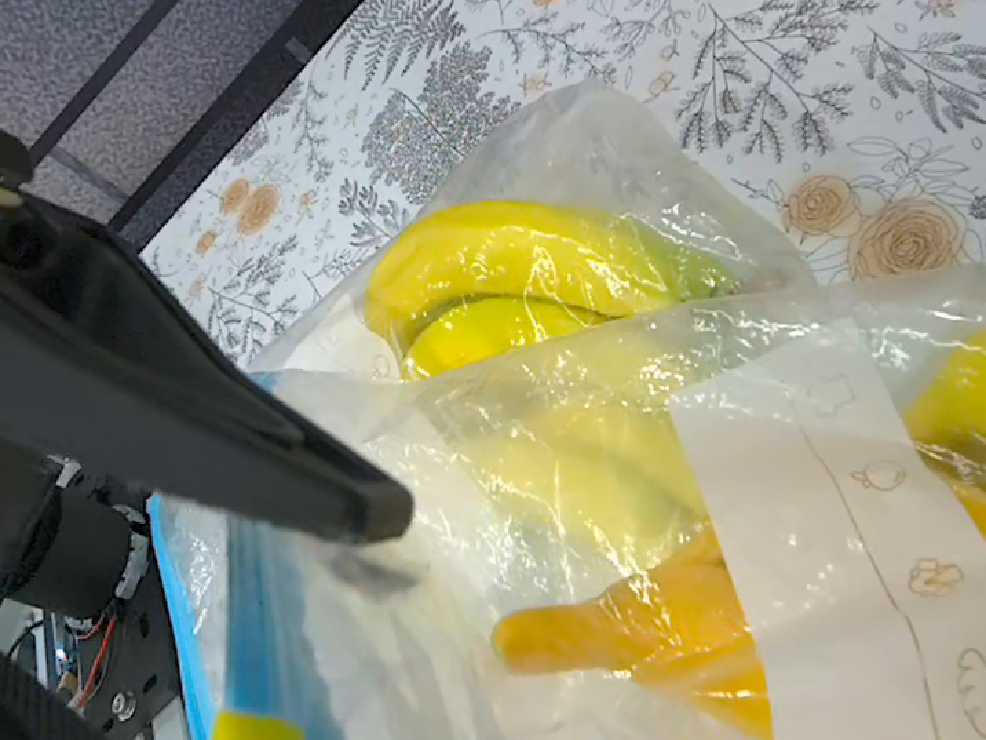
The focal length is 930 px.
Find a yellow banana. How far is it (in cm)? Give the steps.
Location: (488, 248)
Edge pixels: (367, 286), (672, 241)
Apparent size = √((672 - 367)² + (286 - 241)²) = 308 px
Physical size ≈ 12.7 cm
Distance = focal length · physical size / apparent size = 930 · 12.7 / 308 = 38.3 cm
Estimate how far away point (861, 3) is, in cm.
42.2
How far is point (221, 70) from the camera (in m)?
0.760
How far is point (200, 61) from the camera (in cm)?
75.0
